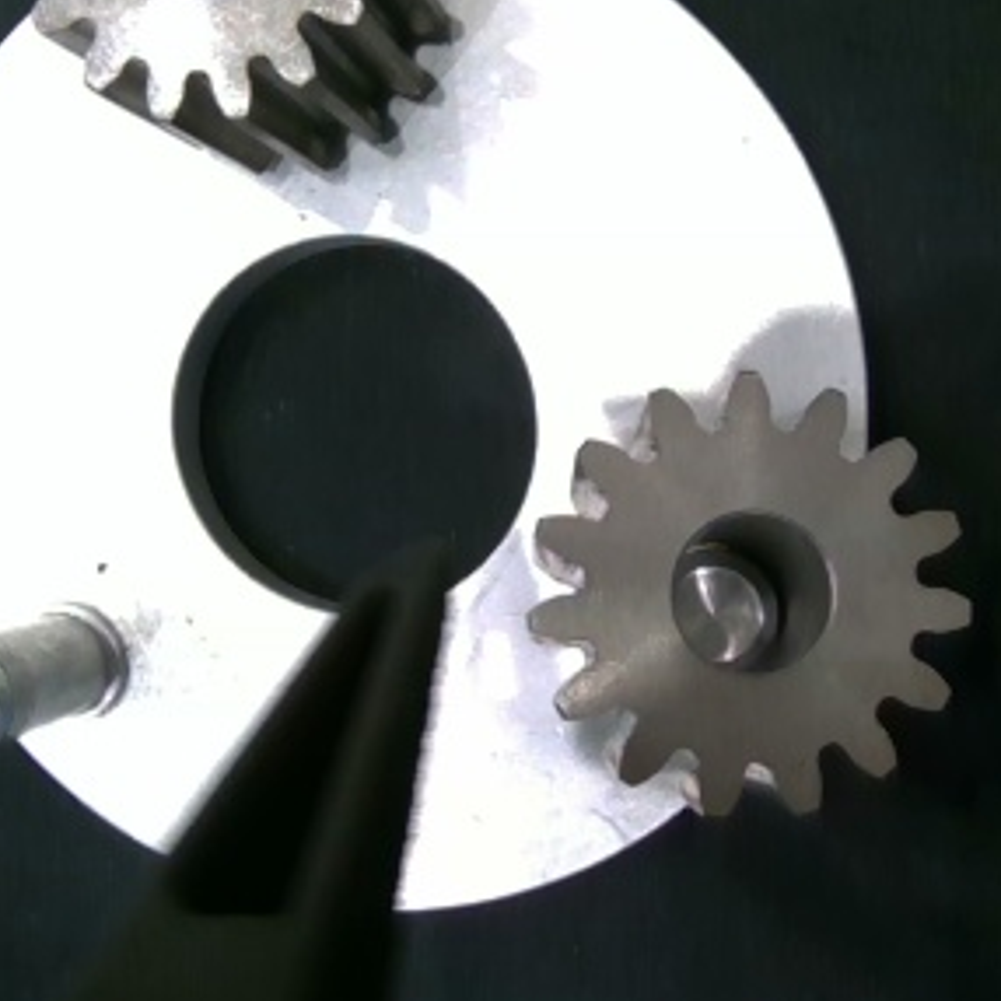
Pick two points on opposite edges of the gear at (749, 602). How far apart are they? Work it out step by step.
Actual span ~ 4.2 cm
Edge pixels: (741, 379), (756, 775)
Span in pixels = sqrt((756 - 741)**2 + (775 - 379)**2) = 396 px
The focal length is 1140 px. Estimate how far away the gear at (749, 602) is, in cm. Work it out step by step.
Distance from the camera = focal length * actual span / span in pixels = 1140 * 4.2 / 396 = 12.1 cm
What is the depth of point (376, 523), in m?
0.162
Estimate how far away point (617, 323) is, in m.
0.149
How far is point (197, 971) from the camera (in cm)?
7.4
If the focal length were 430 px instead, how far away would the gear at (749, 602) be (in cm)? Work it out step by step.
Distance from the camera = focal length * actual span / span in pixels = 430 * 4.2 / 396 = 4.6 cm
